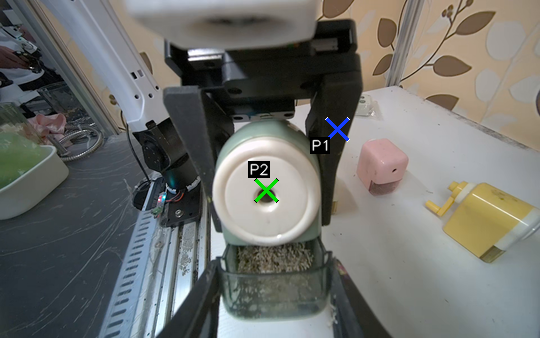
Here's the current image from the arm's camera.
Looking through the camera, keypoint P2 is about 9.5 cm away.
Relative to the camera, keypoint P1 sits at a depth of 10.1 cm.
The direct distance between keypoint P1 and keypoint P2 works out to 4.9 cm.
